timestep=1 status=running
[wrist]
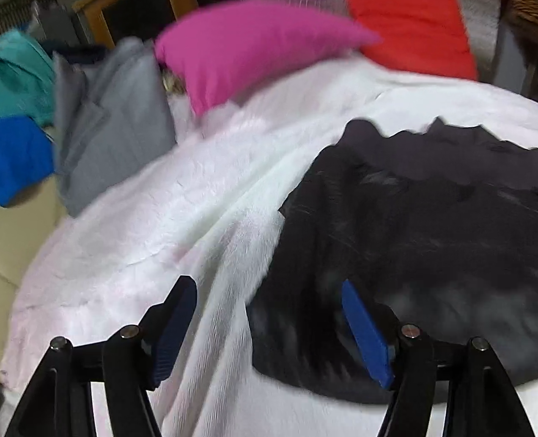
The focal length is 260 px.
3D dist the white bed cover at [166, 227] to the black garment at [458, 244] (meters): 0.32
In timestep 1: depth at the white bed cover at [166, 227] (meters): 0.32
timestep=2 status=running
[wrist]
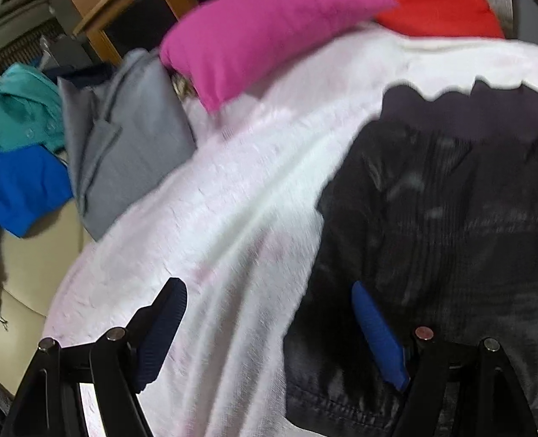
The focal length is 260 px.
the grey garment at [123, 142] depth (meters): 0.41
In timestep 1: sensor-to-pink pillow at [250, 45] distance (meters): 0.34
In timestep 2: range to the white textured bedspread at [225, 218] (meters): 0.28
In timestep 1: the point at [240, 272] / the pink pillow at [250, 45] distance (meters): 0.33
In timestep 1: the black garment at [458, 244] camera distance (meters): 0.16
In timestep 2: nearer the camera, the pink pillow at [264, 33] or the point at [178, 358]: point at [178, 358]
